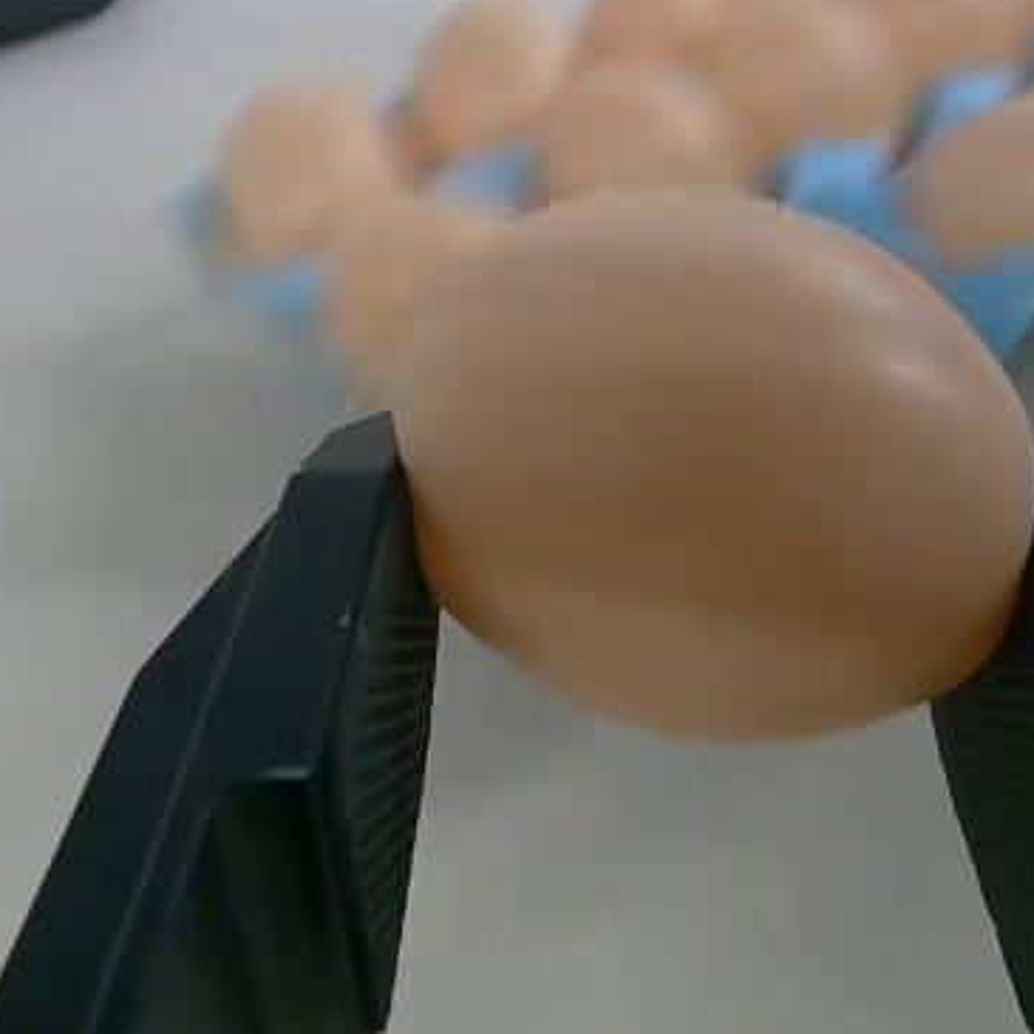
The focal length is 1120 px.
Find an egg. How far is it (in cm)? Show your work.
Location: (718, 463)
Edges: (413, 381), (1023, 555)
Size in pixels = sqrt((1023 - 413)**2 + (555 - 381)**2) = 634 px
True size ~ 4.4 cm
Depth = focal length * true size / size in pixels = 1120 * 4.4 / 634 = 7.8 cm
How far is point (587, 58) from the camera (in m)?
0.23
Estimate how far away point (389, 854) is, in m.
0.07
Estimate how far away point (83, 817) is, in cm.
6.1
